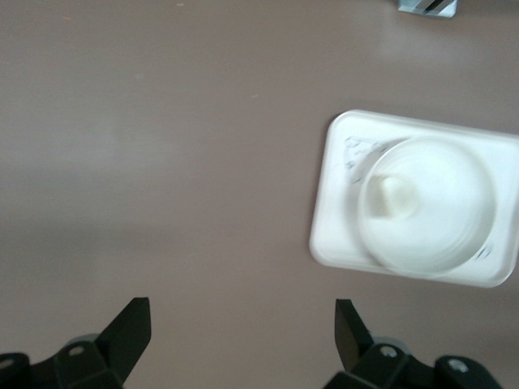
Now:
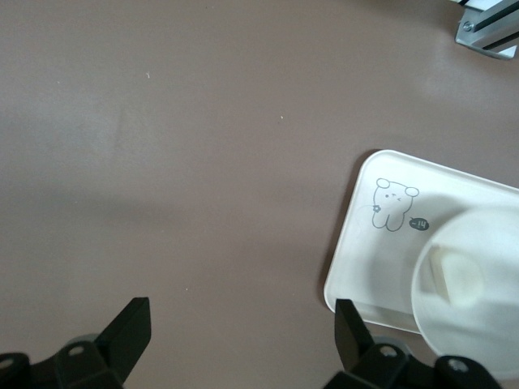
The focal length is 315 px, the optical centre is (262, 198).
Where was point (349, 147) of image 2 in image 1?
[316, 114]
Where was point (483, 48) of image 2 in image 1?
[425, 9]
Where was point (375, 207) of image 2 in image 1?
[346, 164]
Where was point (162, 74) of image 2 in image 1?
[149, 72]
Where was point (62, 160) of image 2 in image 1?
[75, 154]
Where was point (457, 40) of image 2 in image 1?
[400, 8]
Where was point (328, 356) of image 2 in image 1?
[323, 304]
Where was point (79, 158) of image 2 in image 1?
[88, 150]
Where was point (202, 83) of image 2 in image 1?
[183, 75]
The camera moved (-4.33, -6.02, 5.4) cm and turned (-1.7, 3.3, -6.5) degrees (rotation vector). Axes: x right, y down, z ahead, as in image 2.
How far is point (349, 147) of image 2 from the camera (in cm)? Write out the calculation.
In image 1: (316, 114)
Lens distortion: small
Corrected for the turn = (316, 114) rotated by (1.7, -3.3, 6.5) degrees = (308, 110)
Shift in x = 308 - 349 = -41 px
Pixels from centre = 308 - 262 = 46 px
Depth = (focal length * move right - pixels from centre * move ahead) / shift = (315 * (-4.33) - 46 * 5.4) / (-41) = (-1363.95 - 248.4) / (-41) = -1612.35 / (-41) = 39.3 cm
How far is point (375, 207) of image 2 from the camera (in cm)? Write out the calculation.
In image 1: (346, 164)
Lens distortion: small
Corrected for the turn = (346, 164) rotated by (1.7, -3.3, 6.5) degrees = (331, 164)
Shift in x = 331 - 375 = -44 px
Pixels from centre = 331 - 262 = 69 px
Depth = (focal length * move right - pixels from centre * move ahead) / shift = (315 * (-4.33) - 69 * 5.4) / (-44) = (-1363.95 - 372.6) / (-44) = -1736.55 / (-44) = 39.5 cm
